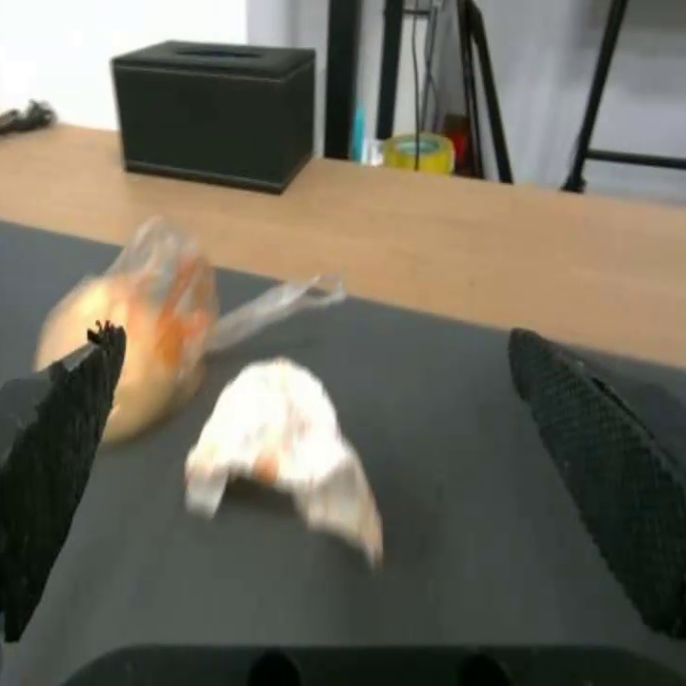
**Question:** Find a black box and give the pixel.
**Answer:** (x=216, y=115)

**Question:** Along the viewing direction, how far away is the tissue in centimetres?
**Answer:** I'd say 19.8 centimeters.

